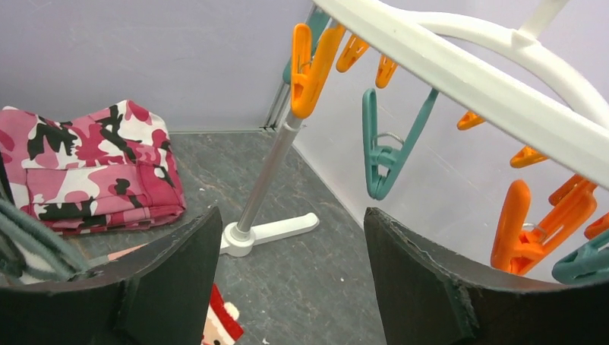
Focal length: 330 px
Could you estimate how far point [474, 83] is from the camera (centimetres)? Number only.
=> 13.2
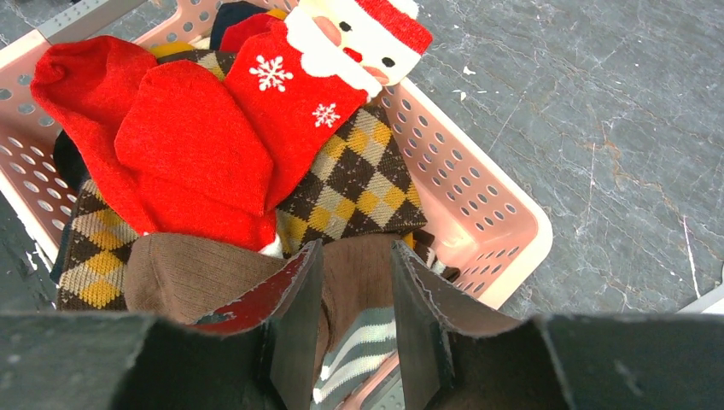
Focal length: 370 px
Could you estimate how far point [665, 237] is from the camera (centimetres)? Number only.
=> 29.1
